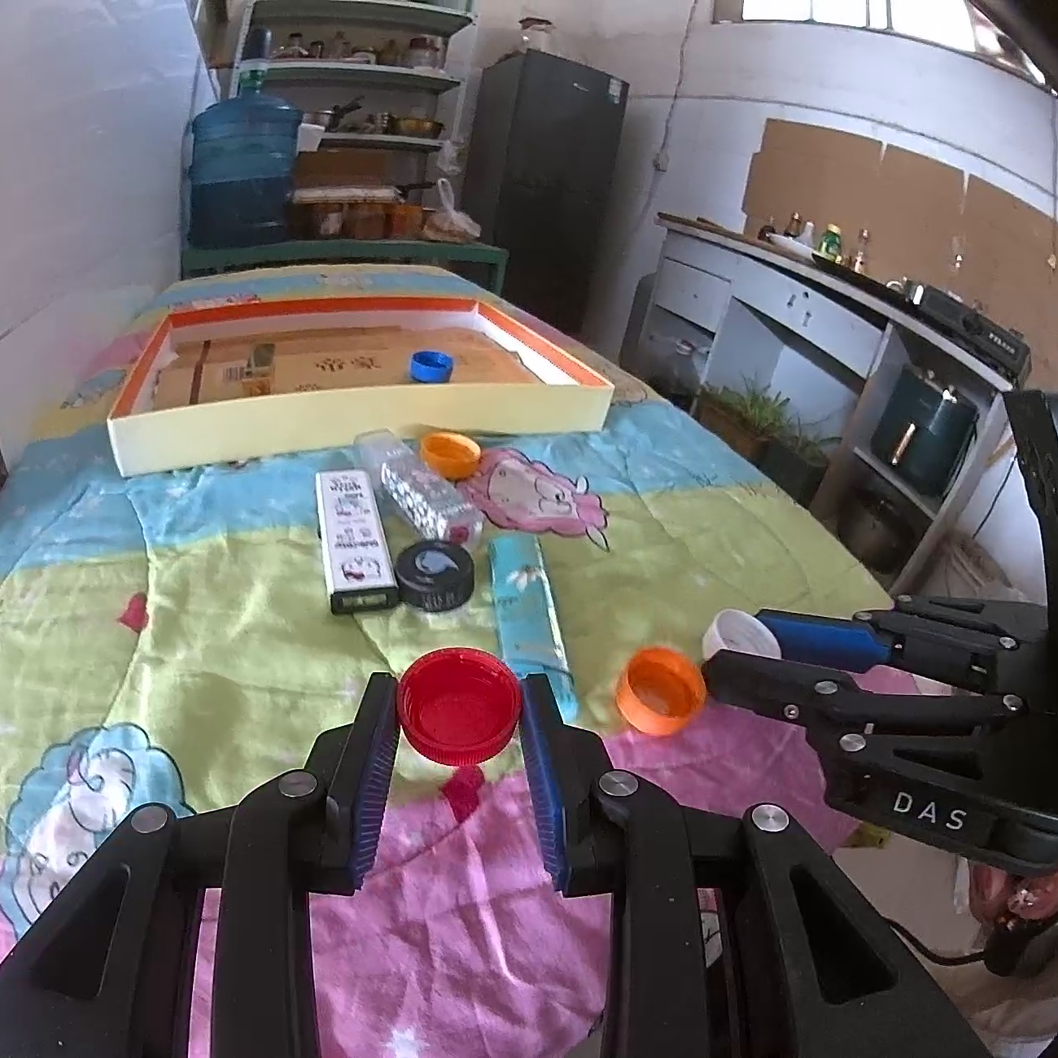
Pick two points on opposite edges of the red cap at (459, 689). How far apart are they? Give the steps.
Real size ≈ 3.0 cm
Endpoints: (459, 648), (459, 766)
Size in pixels = 766 - 648 = 118 px
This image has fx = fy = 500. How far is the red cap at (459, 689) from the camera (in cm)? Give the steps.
Distance = focal length * real size / size in pixels = 500 * 3.0 / 118 = 12.7 cm
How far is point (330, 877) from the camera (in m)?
0.065
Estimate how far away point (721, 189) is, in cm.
148.6
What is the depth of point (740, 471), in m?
0.321
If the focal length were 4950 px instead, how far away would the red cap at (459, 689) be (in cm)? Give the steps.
Distance = focal length * real size / size in pixels = 4950 * 3.0 / 118 = 125.8 cm
